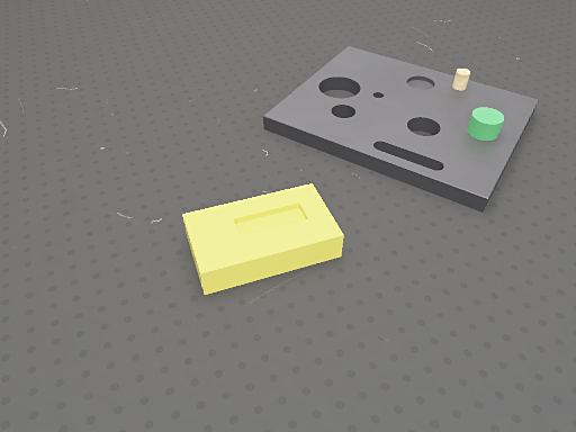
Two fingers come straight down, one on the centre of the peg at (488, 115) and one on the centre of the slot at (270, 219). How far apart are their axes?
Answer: 17.3 centimeters.
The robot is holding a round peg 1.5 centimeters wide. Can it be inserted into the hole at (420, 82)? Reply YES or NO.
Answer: YES.
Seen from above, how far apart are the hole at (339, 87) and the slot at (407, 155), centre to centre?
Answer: 9.5 centimeters.
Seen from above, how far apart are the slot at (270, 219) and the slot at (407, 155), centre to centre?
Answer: 11.1 centimeters.
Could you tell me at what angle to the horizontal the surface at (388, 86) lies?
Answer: 0 degrees.
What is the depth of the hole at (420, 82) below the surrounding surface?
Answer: 0.4 centimeters.
